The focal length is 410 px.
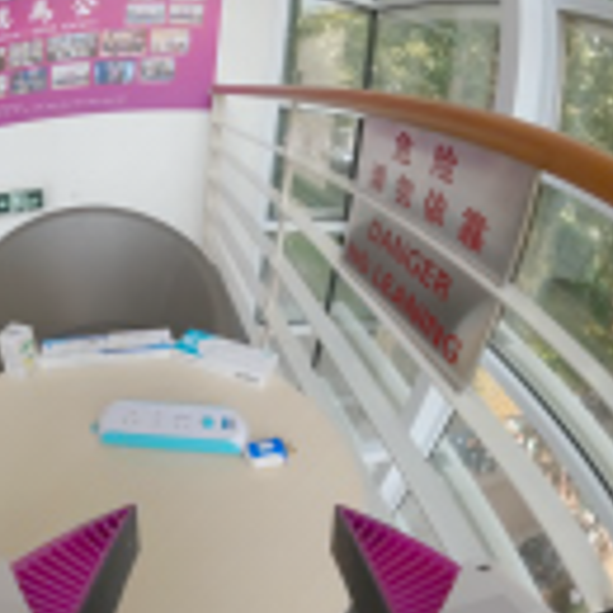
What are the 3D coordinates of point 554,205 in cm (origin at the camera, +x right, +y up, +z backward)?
(94.8, 40.5, -131.1)

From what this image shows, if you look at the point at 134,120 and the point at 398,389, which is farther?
the point at 398,389

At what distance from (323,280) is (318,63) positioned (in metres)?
1.586

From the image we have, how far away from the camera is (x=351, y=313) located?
3063mm

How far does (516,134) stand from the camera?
1.210 ft

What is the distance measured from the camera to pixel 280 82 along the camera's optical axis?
7.000 feet

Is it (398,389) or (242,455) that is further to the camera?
(398,389)

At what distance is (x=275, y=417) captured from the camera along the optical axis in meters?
0.567

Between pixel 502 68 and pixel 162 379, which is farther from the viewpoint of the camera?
pixel 502 68

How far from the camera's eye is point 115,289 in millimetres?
1162

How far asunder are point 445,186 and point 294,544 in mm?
493

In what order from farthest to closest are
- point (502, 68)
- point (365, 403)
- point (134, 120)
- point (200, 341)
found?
1. point (134, 120)
2. point (502, 68)
3. point (365, 403)
4. point (200, 341)

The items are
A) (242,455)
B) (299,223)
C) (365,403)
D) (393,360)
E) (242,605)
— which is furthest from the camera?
(393,360)

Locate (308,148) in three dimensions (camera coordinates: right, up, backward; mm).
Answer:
(43, 1023, -2538)

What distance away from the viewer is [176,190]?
2245 mm

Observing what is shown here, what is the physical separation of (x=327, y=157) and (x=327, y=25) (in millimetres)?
915

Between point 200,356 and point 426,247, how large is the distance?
1.261ft

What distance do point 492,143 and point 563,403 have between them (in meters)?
1.371

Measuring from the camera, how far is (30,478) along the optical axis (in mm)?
379

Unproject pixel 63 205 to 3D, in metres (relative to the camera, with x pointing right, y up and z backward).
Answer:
(-1.351, 0.626, -2.022)

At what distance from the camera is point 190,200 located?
90.45 inches

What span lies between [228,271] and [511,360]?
4.585ft

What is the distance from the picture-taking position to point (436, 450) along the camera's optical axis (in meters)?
2.048
